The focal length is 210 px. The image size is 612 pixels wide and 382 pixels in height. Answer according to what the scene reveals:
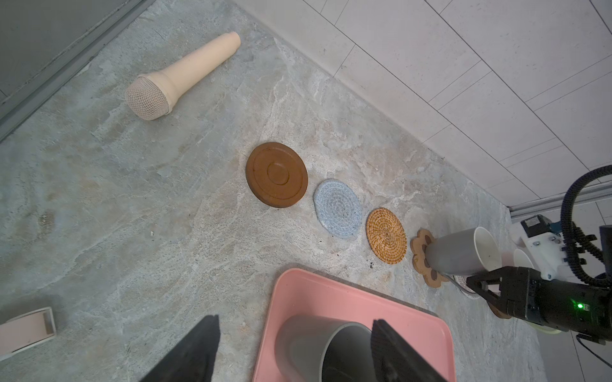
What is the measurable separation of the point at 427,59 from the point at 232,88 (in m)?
0.431

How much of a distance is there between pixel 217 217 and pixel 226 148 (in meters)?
0.106

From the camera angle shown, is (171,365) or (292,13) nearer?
(171,365)

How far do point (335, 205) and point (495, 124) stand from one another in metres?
0.511

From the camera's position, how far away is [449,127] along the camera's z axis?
0.591 m

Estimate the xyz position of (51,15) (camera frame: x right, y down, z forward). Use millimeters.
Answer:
(-313, -222, 273)

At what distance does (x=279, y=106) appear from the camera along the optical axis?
417 millimetres

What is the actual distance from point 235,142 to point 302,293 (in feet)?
0.804

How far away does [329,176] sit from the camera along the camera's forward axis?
1.367 ft

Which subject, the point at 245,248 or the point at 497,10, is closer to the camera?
the point at 245,248

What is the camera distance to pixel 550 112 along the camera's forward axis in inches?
19.93

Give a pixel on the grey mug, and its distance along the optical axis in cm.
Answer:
(460,253), 39.9 cm

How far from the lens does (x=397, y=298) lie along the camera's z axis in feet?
1.298

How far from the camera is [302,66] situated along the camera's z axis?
48.6 cm

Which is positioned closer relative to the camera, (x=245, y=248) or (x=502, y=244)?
(x=245, y=248)

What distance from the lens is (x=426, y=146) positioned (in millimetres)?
656

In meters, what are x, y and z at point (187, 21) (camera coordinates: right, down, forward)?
(-0.197, -0.302, 0.386)

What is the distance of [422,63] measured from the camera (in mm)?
487
